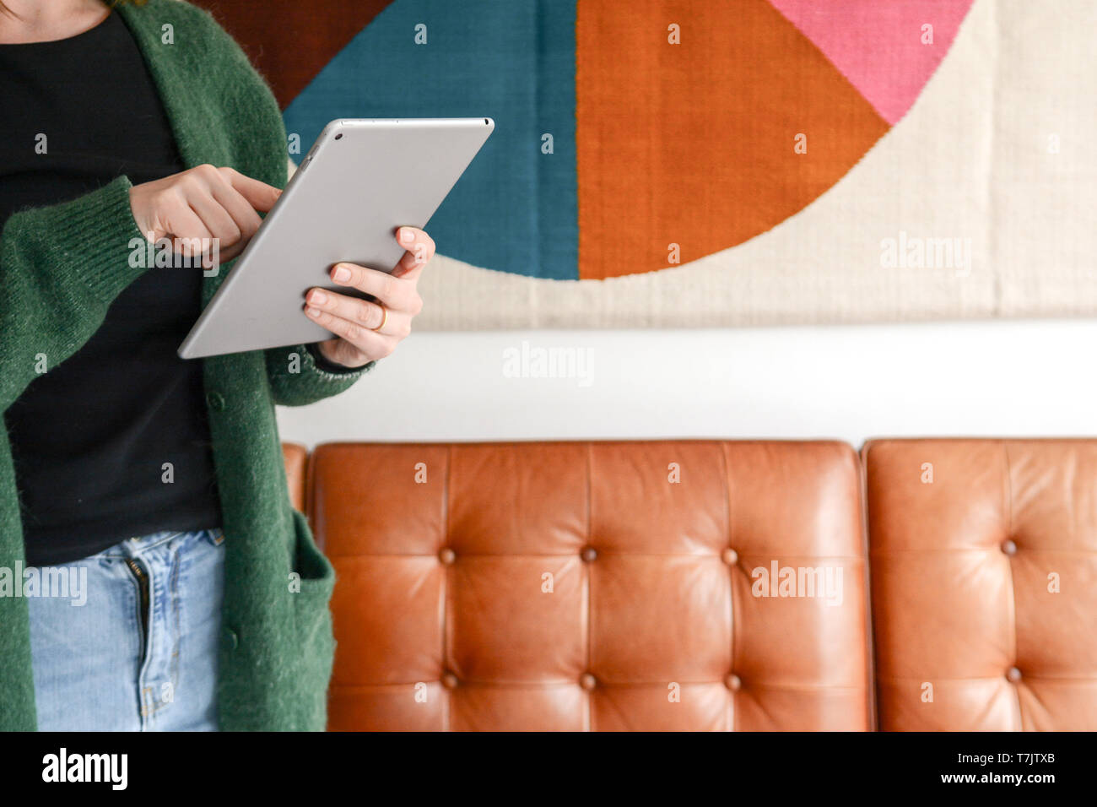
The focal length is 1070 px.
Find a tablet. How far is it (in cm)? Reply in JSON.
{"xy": [335, 225], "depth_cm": 79.3}
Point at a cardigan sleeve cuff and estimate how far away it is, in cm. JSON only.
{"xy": [95, 238], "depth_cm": 75.3}
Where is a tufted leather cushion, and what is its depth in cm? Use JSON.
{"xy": [595, 587], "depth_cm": 136.4}
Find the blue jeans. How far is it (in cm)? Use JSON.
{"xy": [131, 638], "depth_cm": 84.3}
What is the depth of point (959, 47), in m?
1.44
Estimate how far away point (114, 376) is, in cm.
86.0
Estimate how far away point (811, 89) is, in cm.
144.6
